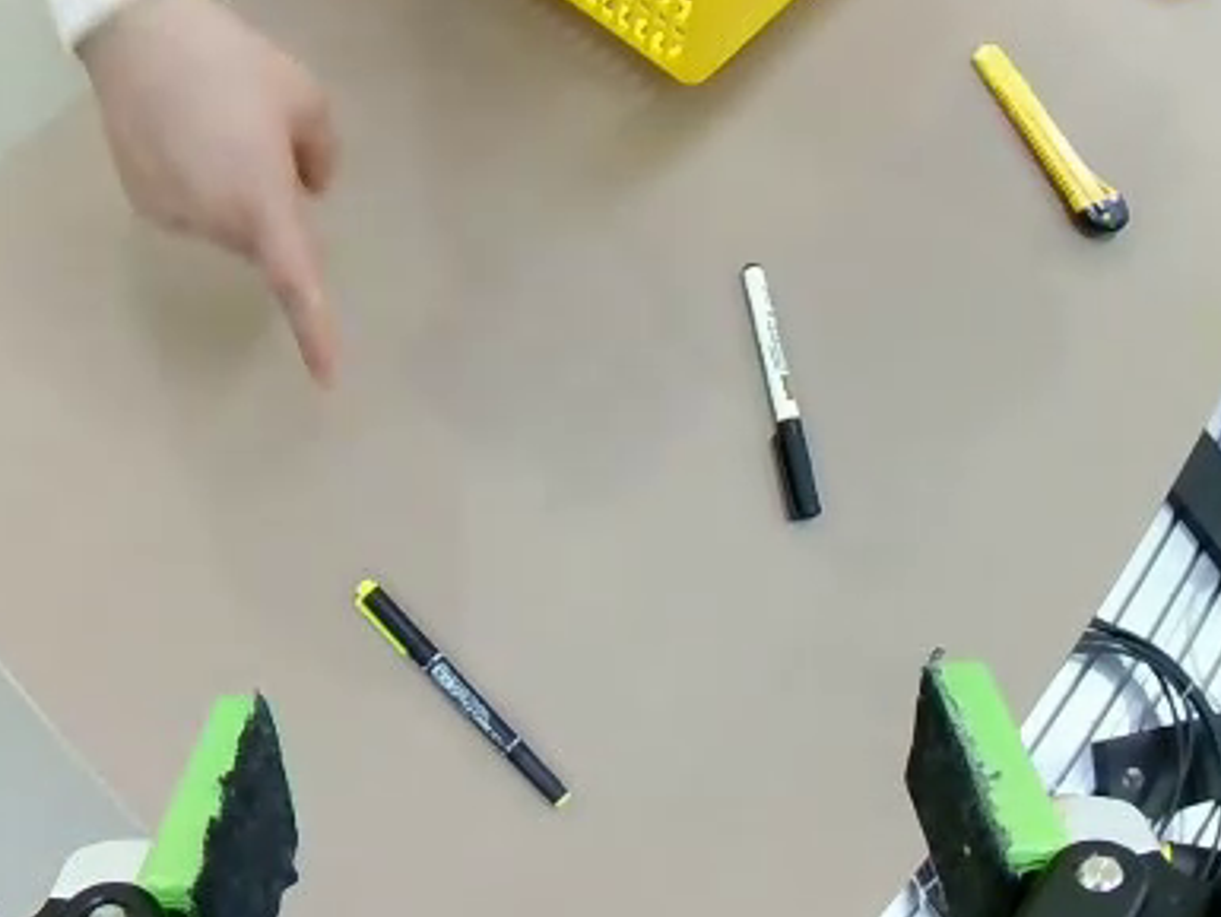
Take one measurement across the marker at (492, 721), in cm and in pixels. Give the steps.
Real size ≈ 13.4 cm
Endpoints: (358, 587), (569, 797)
Apparent size = √((569 - 358)² + (797 - 587)²) = 298 px
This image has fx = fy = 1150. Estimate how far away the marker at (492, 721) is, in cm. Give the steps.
Distance from the camera = focal length × real size / apparent size = 1150 × 13.4 / 298 = 51.7 cm
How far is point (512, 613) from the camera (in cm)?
51.9
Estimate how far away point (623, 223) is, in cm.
60.3
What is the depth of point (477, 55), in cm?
63.3
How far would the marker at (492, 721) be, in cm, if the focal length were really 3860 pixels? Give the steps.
Distance from the camera = focal length × real size / apparent size = 3860 × 13.4 / 298 = 173.6 cm
